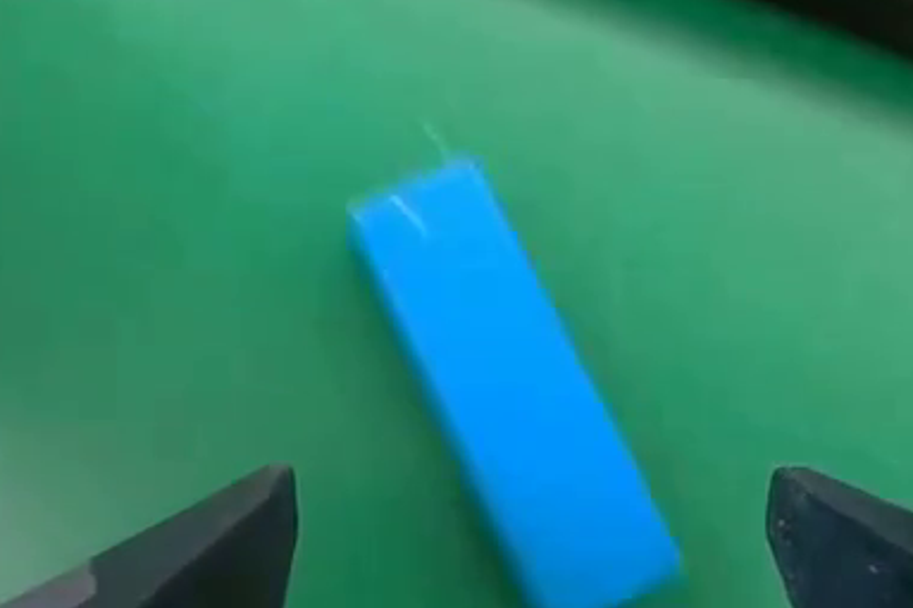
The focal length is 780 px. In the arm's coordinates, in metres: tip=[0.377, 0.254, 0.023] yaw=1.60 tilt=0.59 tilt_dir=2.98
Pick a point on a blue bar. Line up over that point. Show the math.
Blue bar: at (511, 423)
Spot straight below the gripper: (533, 498)
Error right in the picture: about -0.004 m
Error up in the picture: about 0.011 m
Picture right, in the arm's axes = (cos(yaw), sin(yaw)) = (cos(1.60), sin(1.60)) = (-0.029, 1.000)
Picture up, in the arm's axes = (-sin(yaw), cos(yaw)) = (-1.000, -0.029)
Move = error right * picture right + error up * picture up = -0.004 * (-0.029, 1.000) + 0.011 * (-1.000, -0.029) = (-0.011, -0.004) m
New position = tip + move = (0.377, 0.254) + (-0.011, -0.004) = (0.366, 0.250) m
Distance to move = sqrt((-0.011)^2 + (-0.004)^2) = 0.012 m
Already lined up (within 0.02 m)? 0.012 < 0.02, so yes
